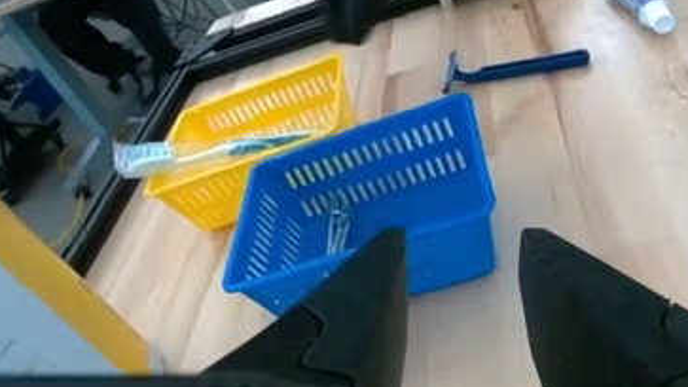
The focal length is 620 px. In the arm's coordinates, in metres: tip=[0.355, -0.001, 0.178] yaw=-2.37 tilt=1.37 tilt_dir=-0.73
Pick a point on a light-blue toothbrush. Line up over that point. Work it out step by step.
Light-blue toothbrush: pixel (207, 148)
Where the gripper would land: below the image
Offset right in the image: about -0.211 m
Offset up in the image: about 0.308 m
Image right, in the arm's axes = (cos(yaw), sin(yaw)) = (cos(-2.37), sin(-2.37)) = (-0.717, -0.697)
Image up, in the arm's axes = (-sin(yaw), cos(yaw)) = (0.697, -0.717)
Move = offset right * image right + offset up * image up = -0.211 * (-0.717, -0.697) + 0.308 * (0.697, -0.717) = (0.366, -0.074) m
Target = tip + move = (0.355, -0.001) + (0.366, -0.074) = (0.721, -0.075) m
Length of the move = sqrt(0.366^2 + (-0.074)^2) = 0.373 m
Already lined up (within 0.02 m)? 0.373 >= 0.02, so no
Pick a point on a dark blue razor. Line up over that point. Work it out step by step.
Dark blue razor: pixel (520, 69)
Where the gripper would land: below the image
Offset right in the image: about 0.028 m
Offset up in the image: about 0.357 m
Image right, in the arm's axes = (cos(yaw), sin(yaw)) = (cos(-2.37), sin(-2.37)) = (-0.717, -0.697)
Image up, in the arm's axes = (-sin(yaw), cos(yaw)) = (0.697, -0.717)
Move = offset right * image right + offset up * image up = 0.028 * (-0.717, -0.697) + 0.357 * (0.697, -0.717) = (0.229, -0.275) m
Target = tip + move = (0.355, -0.001) + (0.229, -0.275) = (0.584, -0.276) m
Length of the move = sqrt(0.229^2 + (-0.275)^2) = 0.358 m
Already lined up (within 0.02 m)? 0.358 >= 0.02, so no
